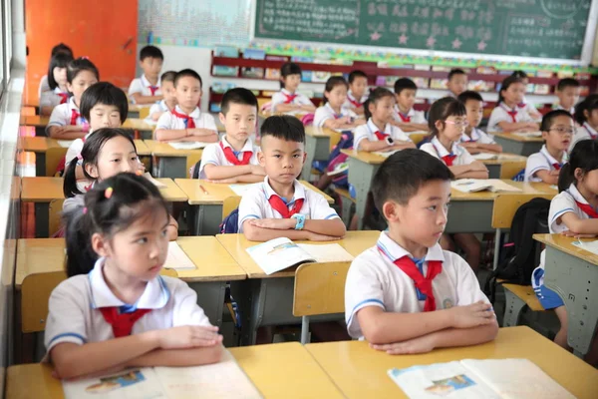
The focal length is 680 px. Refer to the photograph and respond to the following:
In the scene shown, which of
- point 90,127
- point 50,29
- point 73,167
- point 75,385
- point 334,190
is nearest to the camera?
point 75,385

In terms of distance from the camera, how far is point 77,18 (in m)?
6.26

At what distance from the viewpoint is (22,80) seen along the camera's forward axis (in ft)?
14.9

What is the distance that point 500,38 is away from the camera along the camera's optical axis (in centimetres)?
812

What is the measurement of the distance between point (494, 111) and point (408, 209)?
5159 mm

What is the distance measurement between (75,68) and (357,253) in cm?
294

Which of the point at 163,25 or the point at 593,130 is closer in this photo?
the point at 593,130

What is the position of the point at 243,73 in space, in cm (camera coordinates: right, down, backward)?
(-59, -135, -723)

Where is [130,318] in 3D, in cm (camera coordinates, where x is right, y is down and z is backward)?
(-37, 26, -150)

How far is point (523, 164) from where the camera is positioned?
4.28 metres

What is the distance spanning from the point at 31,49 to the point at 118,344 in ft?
17.9

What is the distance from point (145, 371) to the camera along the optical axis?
138cm

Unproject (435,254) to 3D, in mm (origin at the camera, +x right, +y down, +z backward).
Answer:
(364, 148, -1807)

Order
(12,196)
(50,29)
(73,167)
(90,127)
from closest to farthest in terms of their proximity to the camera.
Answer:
1. (12,196)
2. (73,167)
3. (90,127)
4. (50,29)

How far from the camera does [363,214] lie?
4.22 metres

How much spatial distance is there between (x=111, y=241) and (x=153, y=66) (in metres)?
5.09

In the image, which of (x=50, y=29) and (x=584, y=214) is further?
(x=50, y=29)

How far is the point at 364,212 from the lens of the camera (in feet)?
13.8

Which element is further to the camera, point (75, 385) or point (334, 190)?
point (334, 190)

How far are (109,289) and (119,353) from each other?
18 centimetres

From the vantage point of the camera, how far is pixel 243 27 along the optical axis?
709cm

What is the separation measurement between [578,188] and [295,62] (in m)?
4.91

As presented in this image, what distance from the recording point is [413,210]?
1.77 m
